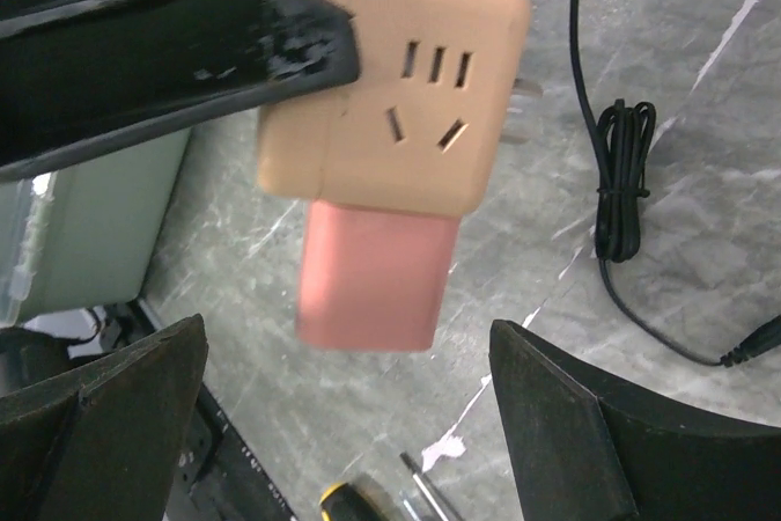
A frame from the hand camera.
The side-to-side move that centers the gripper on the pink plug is 0.007 meters to the right.
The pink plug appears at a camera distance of 0.133 meters.
